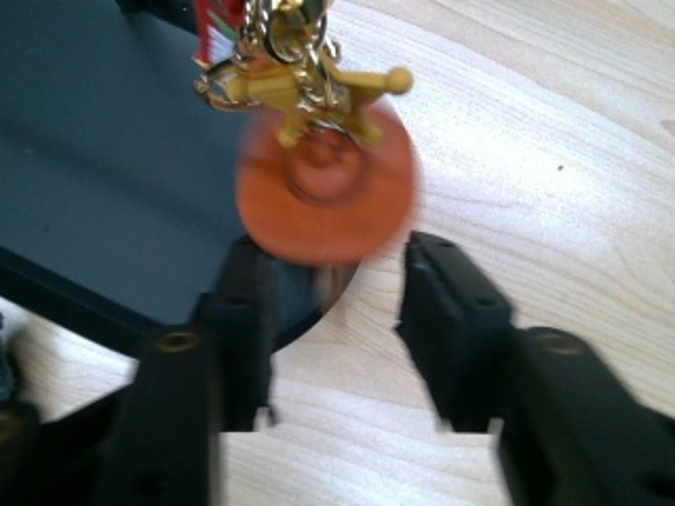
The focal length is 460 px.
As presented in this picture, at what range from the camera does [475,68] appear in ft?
0.72

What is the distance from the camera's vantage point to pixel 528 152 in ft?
0.73

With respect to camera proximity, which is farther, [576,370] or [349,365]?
[349,365]

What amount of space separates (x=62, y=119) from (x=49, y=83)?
0.060 ft

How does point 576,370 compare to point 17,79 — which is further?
point 17,79

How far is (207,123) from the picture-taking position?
213 mm

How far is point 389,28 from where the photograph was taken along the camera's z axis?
21.8 centimetres

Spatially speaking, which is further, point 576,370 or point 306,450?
point 306,450

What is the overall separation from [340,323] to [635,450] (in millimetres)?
172

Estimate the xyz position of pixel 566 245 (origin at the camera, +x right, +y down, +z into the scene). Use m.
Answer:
(0.108, -0.003, 0.225)

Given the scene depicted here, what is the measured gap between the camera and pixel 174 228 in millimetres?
214

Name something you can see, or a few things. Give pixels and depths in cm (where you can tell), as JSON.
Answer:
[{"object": "black tray", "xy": [15, 159], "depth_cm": 21.0}, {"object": "orange disc", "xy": [328, 195]}]

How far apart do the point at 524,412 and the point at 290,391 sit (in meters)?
0.17

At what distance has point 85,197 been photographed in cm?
21.1

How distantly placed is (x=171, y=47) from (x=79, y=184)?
79mm

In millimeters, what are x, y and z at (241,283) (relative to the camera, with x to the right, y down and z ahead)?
(-17, 5, 81)

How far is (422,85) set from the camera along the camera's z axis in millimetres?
220

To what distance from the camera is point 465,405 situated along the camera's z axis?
80 millimetres
